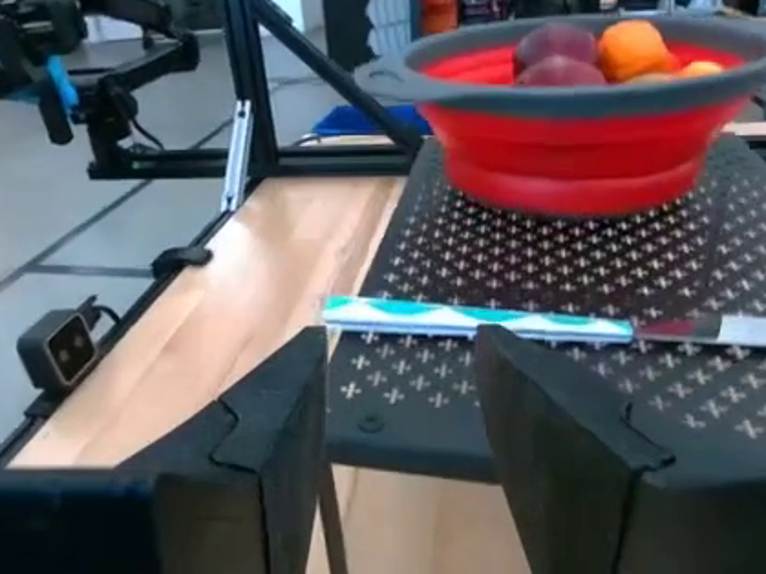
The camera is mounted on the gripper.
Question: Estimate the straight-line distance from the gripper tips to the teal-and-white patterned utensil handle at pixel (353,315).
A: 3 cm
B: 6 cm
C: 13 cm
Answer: C: 13 cm

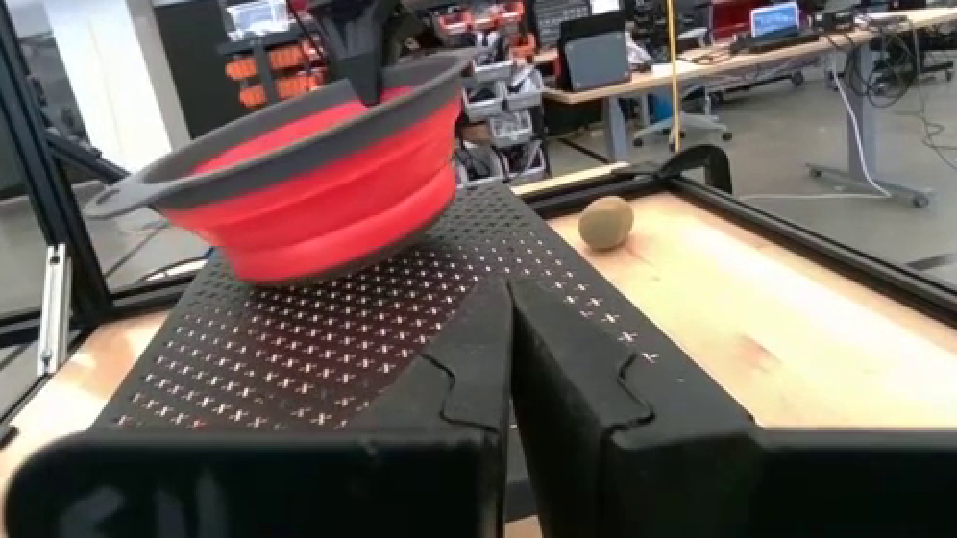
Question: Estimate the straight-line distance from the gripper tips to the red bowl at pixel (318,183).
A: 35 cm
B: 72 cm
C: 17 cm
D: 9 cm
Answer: C: 17 cm

